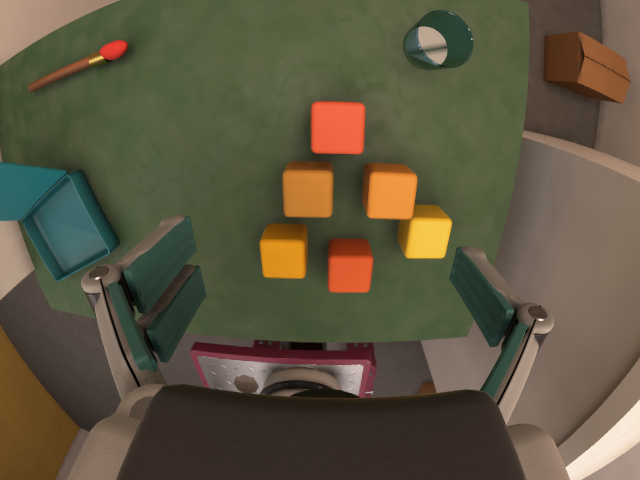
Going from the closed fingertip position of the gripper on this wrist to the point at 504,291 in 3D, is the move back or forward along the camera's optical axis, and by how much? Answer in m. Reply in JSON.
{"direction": "back", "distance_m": 0.039}

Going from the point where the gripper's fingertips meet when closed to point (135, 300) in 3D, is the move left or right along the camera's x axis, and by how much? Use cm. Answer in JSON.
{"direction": "left", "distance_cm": 6.5}

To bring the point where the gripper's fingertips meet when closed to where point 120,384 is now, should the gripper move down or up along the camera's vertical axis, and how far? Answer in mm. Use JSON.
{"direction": "down", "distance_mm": 22}

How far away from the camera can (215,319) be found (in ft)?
1.50

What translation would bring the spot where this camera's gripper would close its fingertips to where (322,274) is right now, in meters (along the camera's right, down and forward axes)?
(0.001, 0.039, 0.280)

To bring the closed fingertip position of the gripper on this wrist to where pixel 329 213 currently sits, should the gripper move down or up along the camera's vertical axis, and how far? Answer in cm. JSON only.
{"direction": "up", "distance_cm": 3.8}

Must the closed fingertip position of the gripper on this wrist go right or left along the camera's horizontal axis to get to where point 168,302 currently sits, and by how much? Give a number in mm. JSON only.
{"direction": "left", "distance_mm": 64}

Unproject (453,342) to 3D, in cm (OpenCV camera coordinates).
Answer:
(40.8, 31.3, 80.6)

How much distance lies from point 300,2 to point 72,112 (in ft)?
1.16

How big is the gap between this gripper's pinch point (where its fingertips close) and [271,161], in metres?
0.24

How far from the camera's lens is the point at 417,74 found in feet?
0.95

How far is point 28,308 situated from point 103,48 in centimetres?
282.6

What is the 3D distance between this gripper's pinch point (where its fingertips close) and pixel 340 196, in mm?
238

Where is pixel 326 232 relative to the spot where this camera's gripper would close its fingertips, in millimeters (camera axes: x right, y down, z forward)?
(6, -19, 251)

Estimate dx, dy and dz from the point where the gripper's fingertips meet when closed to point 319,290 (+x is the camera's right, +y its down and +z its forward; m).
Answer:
(-0.003, 0.063, 0.293)

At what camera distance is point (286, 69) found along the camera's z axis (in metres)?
0.29

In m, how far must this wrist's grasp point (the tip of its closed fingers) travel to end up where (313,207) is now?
0.18

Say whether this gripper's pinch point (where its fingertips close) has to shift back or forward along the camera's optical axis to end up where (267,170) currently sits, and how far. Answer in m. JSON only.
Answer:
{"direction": "forward", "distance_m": 0.214}

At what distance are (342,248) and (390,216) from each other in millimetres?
74

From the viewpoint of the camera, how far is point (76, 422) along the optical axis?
2.75m
